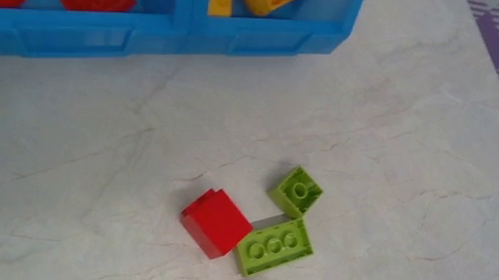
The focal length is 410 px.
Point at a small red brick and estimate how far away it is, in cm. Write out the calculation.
Location: (217, 221)
Endpoints: (196, 200), (234, 246)
Span in pixels = √((234 - 196)² + (246 - 200)²) = 60 px
Real span ≈ 4.3 cm
Distance from the camera = focal length × real span / span in pixels = 410 × 4.3 / 60 = 29.4 cm
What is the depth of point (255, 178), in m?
0.346
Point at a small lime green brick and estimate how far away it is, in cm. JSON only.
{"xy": [296, 190], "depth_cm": 34.2}
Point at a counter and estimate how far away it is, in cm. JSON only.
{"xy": [423, 125], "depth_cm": 45.2}
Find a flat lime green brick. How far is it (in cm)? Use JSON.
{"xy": [276, 246], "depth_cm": 32.6}
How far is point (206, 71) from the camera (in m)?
0.357
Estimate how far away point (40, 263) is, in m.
0.263
